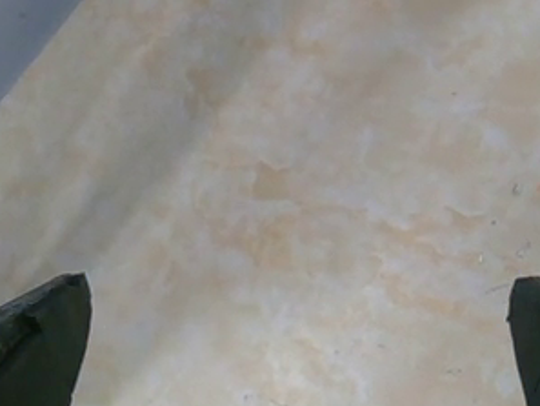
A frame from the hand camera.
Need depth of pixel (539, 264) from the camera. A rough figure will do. Depth: 40 cm.
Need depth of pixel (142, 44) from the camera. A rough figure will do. Depth: 64 cm.
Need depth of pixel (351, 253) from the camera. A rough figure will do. Depth: 47 cm.
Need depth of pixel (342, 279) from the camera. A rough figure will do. Depth: 46 cm.
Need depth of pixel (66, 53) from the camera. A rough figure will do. Depth: 69 cm.
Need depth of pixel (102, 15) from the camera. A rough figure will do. Depth: 69 cm.
